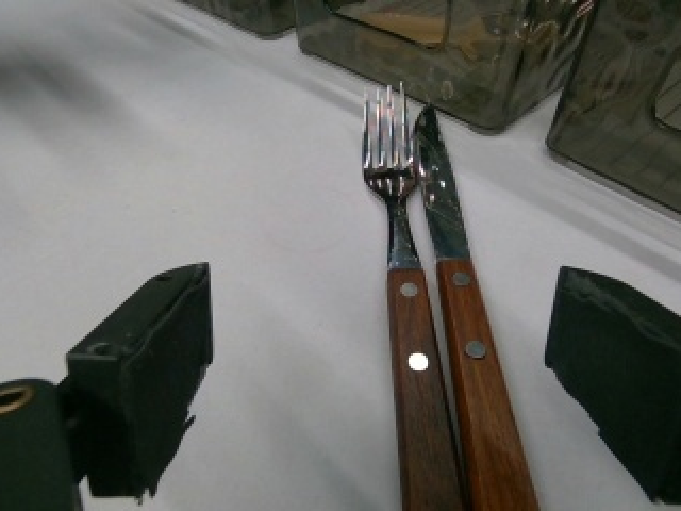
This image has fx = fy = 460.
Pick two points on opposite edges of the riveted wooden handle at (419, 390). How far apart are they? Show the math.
True size ≈ 1.4 cm
Edges: (393, 393), (442, 388)
Size in pixels = √((442 − 393)² + (393 − 388)²) = 49 px
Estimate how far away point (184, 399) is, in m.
0.077
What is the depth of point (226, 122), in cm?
24.6
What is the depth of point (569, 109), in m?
0.190
